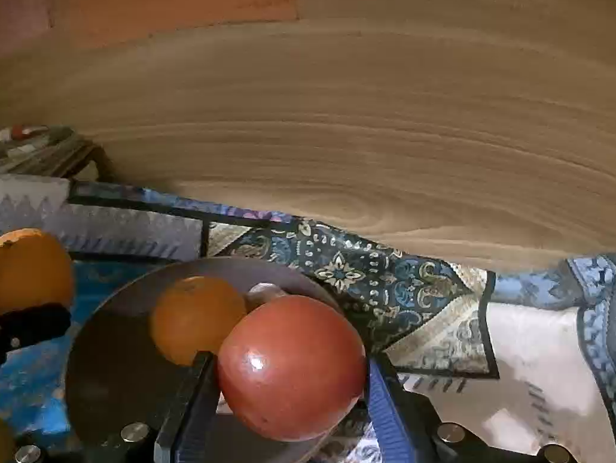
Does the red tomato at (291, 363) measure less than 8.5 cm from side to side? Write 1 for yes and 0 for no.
1
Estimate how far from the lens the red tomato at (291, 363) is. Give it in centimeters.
10.2
